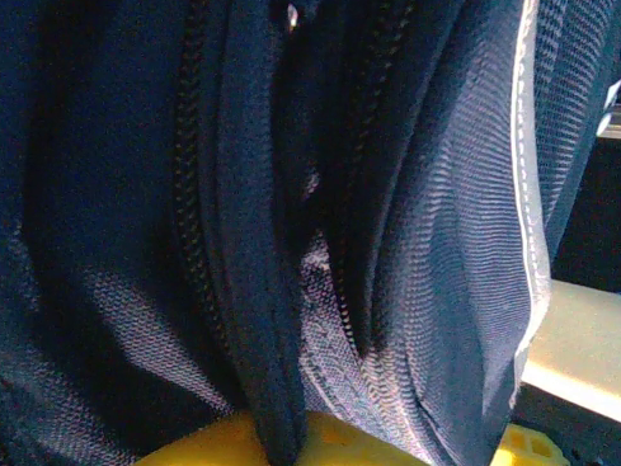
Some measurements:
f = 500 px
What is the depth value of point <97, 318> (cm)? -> 9.0 centimetres.
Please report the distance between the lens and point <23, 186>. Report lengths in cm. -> 8.5 centimetres.
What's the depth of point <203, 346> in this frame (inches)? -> 3.5 inches.
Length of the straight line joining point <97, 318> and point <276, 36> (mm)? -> 59 millimetres.
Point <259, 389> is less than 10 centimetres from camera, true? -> Yep.
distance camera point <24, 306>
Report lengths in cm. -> 8.8 centimetres.
